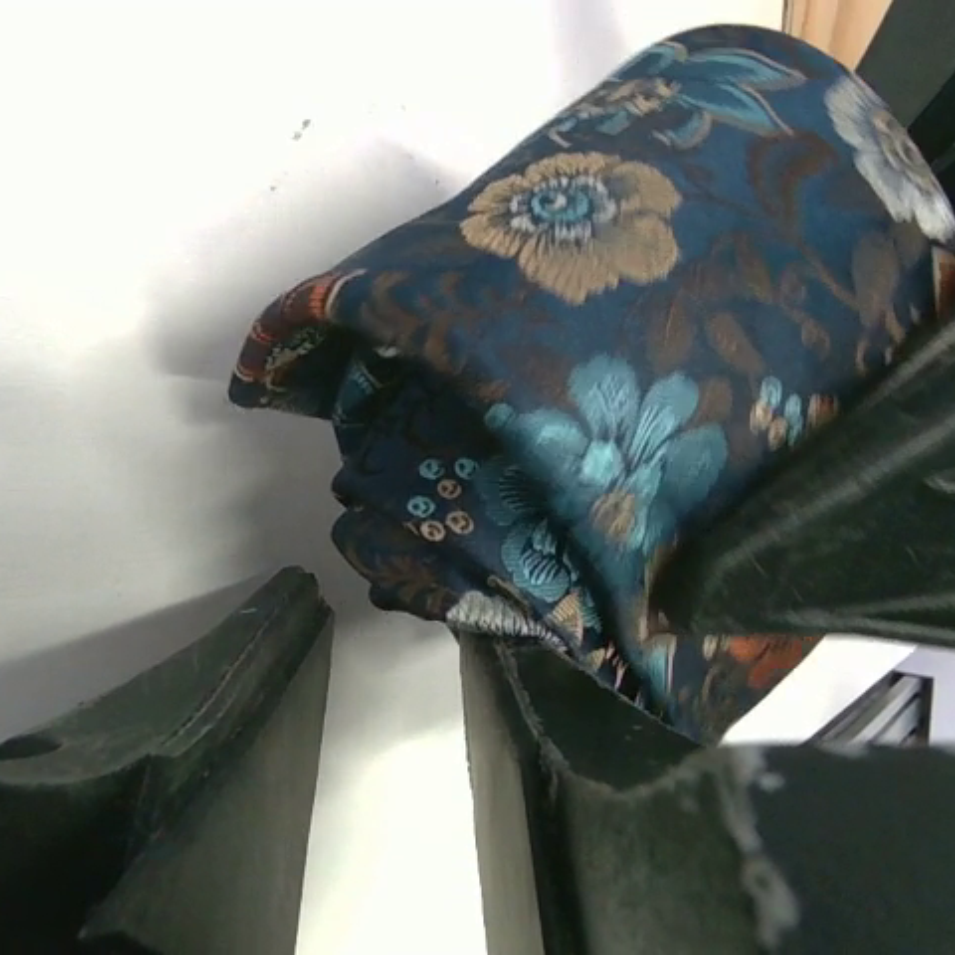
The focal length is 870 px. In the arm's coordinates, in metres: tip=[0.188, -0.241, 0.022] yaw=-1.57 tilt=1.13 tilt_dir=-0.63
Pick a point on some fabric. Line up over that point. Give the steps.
Fabric: pixel (587, 343)
Going straight down, the gripper lands at: (388, 583)
Offset right in the image: about -0.024 m (measured parallel to the ground, though from here the point appears right of the landing spot)
Offset up in the image: about 0.036 m
Image right, in the arm's axes = (cos(yaw), sin(yaw)) = (cos(-1.57), sin(-1.57)) = (0.001, -1.000)
Image up, in the arm's axes = (-sin(yaw), cos(yaw)) = (1.000, 0.001)
Move = offset right * image right + offset up * image up = -0.024 * (0.001, -1.000) + 0.036 * (1.000, 0.001) = (0.036, 0.024) m
Target = tip + move = (0.188, -0.241) + (0.036, 0.024) = (0.224, -0.217) m
Length of the move = sqrt(0.036^2 + 0.024^2) = 0.043 m
Lined up already (within 0.02 m)? 0.043 >= 0.02, so no
